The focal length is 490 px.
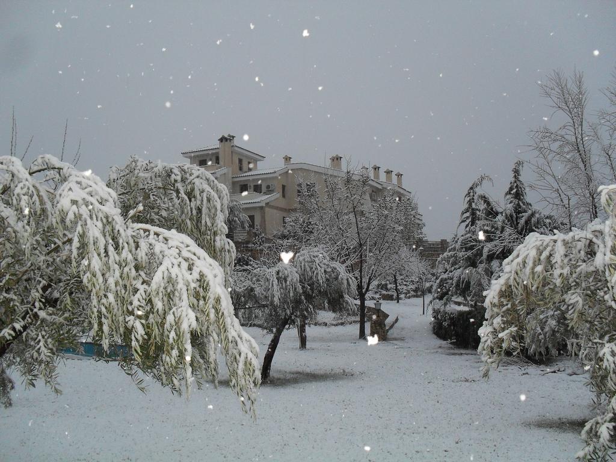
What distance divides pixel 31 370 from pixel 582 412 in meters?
11.0

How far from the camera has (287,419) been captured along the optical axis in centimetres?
1034

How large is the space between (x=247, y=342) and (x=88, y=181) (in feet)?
6.57

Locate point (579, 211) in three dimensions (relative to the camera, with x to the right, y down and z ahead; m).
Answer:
(7.36, -0.53, 13.30)

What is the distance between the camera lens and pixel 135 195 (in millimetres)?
6590

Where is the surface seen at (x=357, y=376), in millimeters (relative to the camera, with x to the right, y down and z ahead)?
(1534, 4509, 15133)

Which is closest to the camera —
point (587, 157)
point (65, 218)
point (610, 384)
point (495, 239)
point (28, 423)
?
point (65, 218)

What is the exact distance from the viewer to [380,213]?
84.7ft

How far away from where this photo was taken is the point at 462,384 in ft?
45.1

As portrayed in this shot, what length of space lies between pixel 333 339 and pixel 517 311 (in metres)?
17.8

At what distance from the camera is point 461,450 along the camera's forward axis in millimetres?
8344

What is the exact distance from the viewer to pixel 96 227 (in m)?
3.99

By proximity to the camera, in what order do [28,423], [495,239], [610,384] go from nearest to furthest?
[610,384], [28,423], [495,239]

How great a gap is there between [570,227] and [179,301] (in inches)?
487

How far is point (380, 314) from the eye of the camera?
23375 millimetres

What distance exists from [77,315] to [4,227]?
106 cm

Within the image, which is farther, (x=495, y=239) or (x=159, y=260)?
(x=495, y=239)

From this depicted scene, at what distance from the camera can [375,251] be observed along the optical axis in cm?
2544

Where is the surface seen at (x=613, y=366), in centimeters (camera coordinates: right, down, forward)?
(340, 151, 546)

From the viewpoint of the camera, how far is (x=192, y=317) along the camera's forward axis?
3998 mm

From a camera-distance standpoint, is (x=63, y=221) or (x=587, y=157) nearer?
(x=63, y=221)

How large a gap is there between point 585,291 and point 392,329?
2026 centimetres

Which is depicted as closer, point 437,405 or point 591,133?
point 437,405
